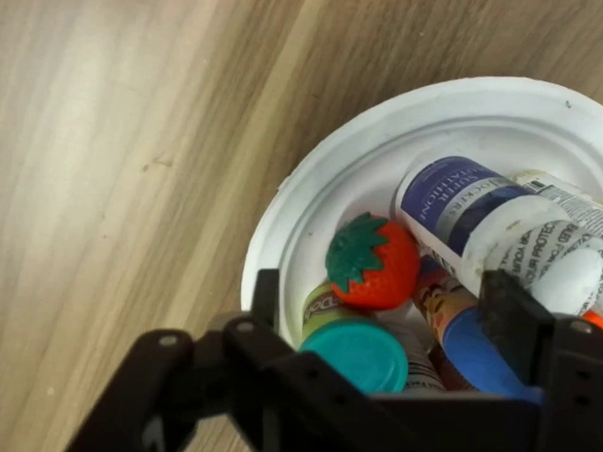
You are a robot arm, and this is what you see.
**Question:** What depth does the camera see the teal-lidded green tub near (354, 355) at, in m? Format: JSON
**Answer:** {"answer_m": 0.199}

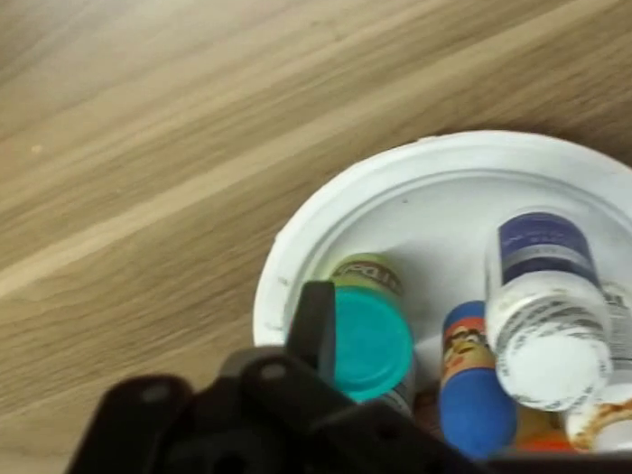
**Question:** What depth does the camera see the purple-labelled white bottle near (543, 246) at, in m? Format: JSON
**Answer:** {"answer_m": 0.252}

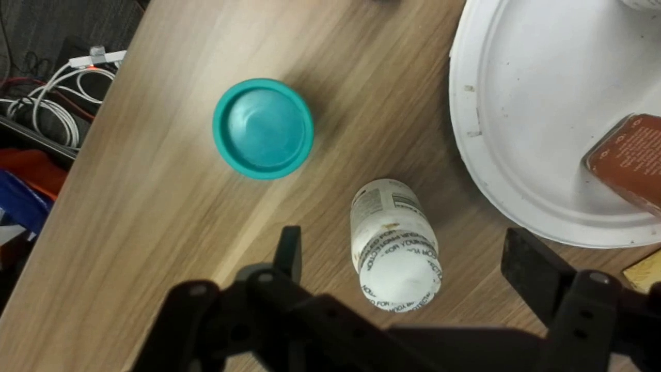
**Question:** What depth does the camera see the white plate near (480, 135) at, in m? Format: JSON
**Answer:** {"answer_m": 0.218}

